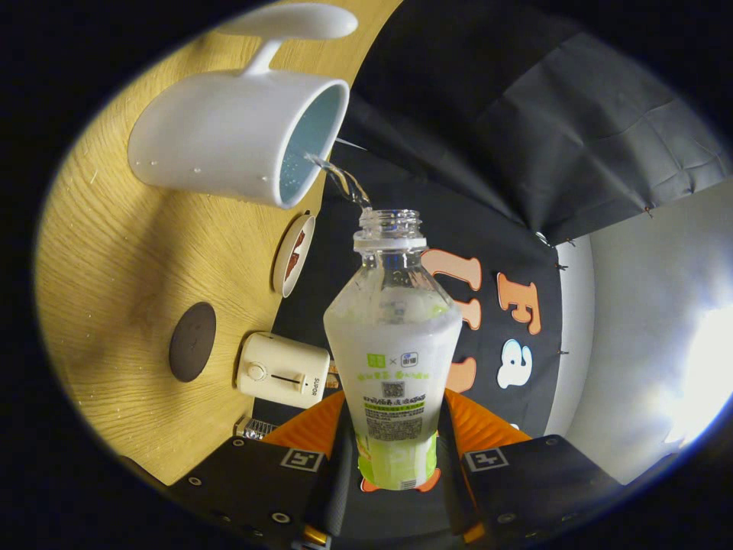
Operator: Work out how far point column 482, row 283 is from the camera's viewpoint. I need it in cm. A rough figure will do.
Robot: ~87 cm
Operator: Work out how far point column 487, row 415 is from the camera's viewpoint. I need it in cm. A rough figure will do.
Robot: ~9 cm
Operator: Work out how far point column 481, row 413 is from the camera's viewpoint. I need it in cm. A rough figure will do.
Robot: ~9 cm
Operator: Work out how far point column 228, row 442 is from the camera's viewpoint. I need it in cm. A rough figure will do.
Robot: ~6 cm
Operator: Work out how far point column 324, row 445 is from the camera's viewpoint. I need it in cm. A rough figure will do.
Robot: ~8 cm
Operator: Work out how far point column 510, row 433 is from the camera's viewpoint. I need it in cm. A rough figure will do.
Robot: ~7 cm
